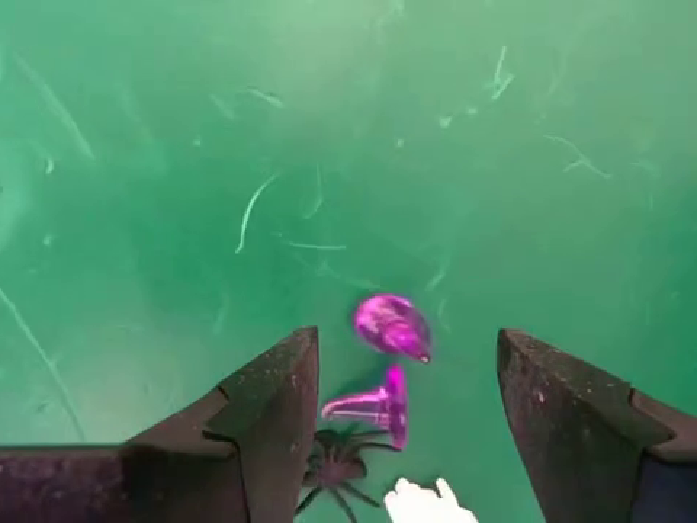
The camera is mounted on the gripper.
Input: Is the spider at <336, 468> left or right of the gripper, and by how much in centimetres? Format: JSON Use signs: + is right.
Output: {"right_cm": -1.9}
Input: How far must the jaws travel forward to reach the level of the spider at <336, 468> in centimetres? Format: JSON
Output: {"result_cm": 0.6}
